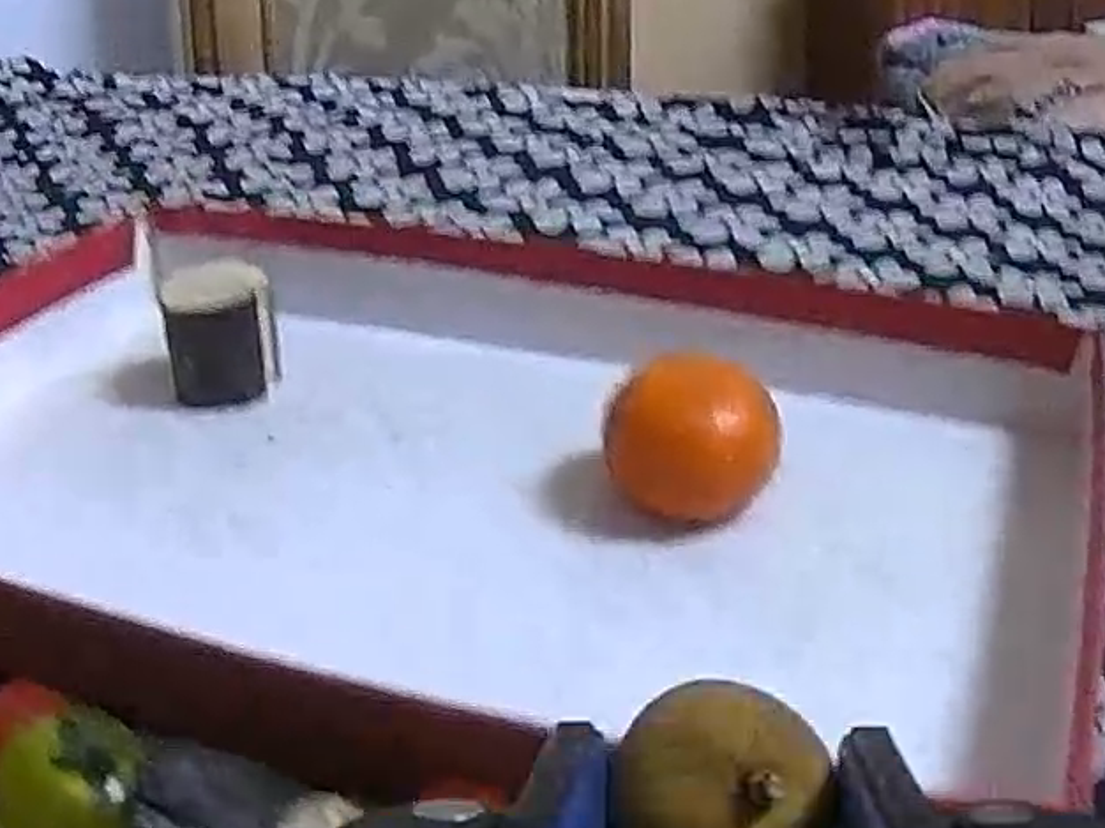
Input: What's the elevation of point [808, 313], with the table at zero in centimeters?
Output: 2.8
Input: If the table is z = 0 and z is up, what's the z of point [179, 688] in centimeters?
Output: 1.9
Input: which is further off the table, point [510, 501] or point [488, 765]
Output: point [488, 765]
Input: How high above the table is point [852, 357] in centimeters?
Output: 1.8
